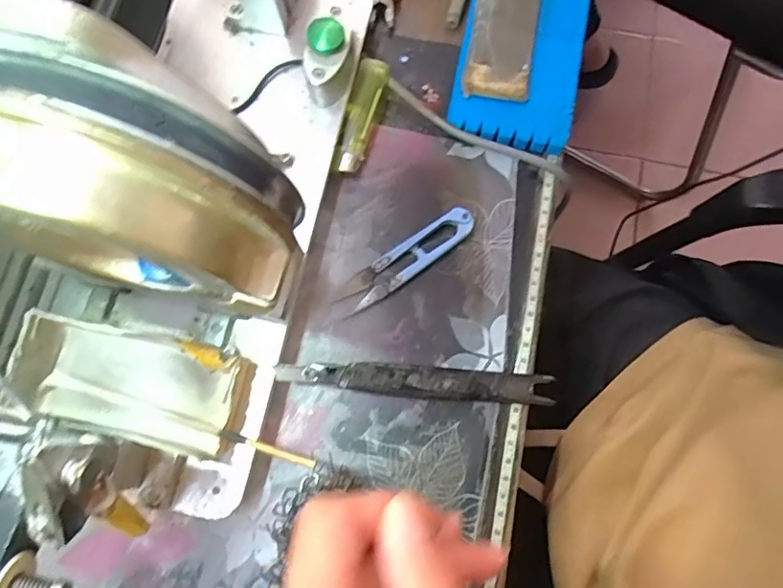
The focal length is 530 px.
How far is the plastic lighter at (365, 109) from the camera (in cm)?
35.5
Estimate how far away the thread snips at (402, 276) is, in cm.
33.7
